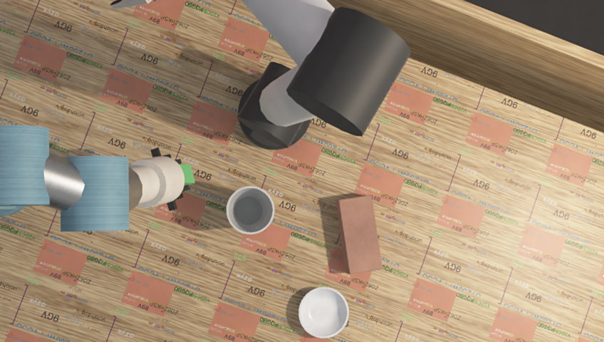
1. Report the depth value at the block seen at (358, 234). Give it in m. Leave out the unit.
1.49
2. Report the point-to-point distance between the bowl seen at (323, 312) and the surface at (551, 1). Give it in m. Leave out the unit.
1.33
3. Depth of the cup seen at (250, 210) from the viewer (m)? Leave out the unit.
1.51
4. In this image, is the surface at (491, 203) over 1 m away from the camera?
yes
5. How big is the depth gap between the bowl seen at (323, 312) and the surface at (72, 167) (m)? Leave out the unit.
0.43
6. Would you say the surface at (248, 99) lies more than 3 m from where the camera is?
no
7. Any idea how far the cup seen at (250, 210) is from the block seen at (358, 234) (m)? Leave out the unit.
0.19
